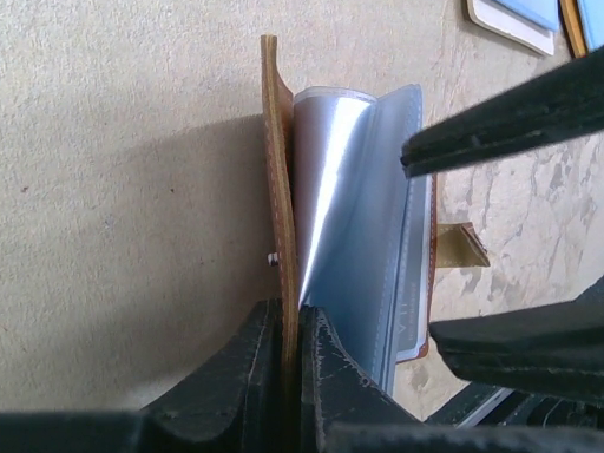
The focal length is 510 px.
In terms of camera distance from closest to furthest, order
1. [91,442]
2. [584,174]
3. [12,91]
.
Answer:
1. [91,442]
2. [12,91]
3. [584,174]

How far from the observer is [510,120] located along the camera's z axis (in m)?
0.073

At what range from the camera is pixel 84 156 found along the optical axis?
0.454 ft

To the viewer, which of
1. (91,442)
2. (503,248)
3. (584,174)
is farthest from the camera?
(584,174)

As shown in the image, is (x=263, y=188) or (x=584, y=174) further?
(x=584, y=174)

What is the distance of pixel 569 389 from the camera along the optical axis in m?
0.074

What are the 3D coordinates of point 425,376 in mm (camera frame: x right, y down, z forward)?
(61, 74, 248)

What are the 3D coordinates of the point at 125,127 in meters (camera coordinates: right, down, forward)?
(-0.050, -0.028, 0.145)

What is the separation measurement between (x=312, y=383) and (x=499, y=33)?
0.831 ft

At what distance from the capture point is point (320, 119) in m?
0.142

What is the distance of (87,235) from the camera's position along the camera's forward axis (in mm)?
140

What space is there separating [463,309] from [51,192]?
209 mm

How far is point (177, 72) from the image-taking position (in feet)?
0.508

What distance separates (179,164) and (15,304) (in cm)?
5.9

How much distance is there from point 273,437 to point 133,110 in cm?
9.9

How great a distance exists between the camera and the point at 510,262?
11.80 inches

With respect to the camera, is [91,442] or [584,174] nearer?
[91,442]

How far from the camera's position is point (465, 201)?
265mm

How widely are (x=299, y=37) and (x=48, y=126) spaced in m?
0.094

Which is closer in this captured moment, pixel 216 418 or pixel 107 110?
pixel 216 418

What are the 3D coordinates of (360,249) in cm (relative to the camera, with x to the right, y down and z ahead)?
(1.6, 0.6, 13.5)

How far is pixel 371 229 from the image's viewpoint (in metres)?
0.133
